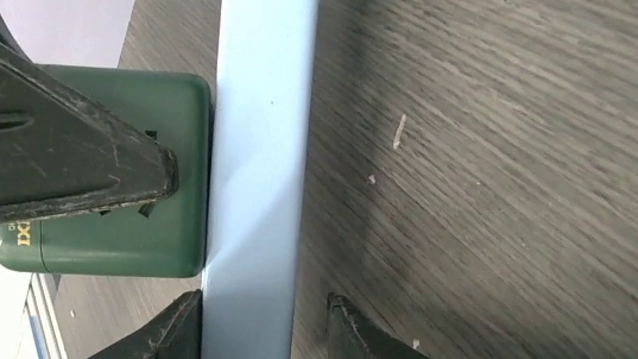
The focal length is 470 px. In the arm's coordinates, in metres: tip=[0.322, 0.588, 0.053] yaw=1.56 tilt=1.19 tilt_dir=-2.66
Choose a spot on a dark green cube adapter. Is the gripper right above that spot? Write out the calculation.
Dark green cube adapter: at (132, 241)
Where the gripper would land: (333, 302)
Gap right in the picture ≈ -0.005 m
Gap up in the picture ≈ 0.018 m
Picture right, in the arm's axes = (cos(yaw), sin(yaw)) = (cos(1.56), sin(1.56)) = (0.011, 1.000)
Picture up, in the arm's axes = (-sin(yaw), cos(yaw)) = (-1.000, 0.011)
Move = gap right × picture right + gap up × picture up = -0.005 × (0.011, 1.000) + 0.018 × (-1.000, 0.011) = (-0.018, -0.005) m
New position = tip + move = (0.322, 0.588) + (-0.018, -0.005) = (0.304, 0.583) m
Distance to move = √((-0.018)² + (-0.005)²) = 0.019 m
Lined up (within 0.02 m)? 0.019 < 0.02, so yes
